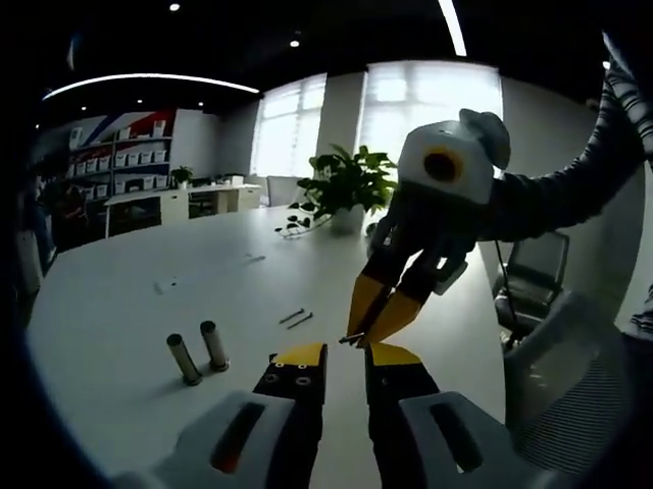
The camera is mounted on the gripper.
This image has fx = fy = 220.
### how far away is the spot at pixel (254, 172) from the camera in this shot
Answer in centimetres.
approximately 394.9 cm

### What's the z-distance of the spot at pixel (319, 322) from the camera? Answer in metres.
approximately 0.328 m

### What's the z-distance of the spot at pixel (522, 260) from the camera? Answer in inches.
approximately 42.7 in

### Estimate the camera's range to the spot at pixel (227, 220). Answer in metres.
approximately 0.877 m

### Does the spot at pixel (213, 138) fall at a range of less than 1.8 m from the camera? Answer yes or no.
no

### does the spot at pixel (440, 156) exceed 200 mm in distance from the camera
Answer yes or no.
no

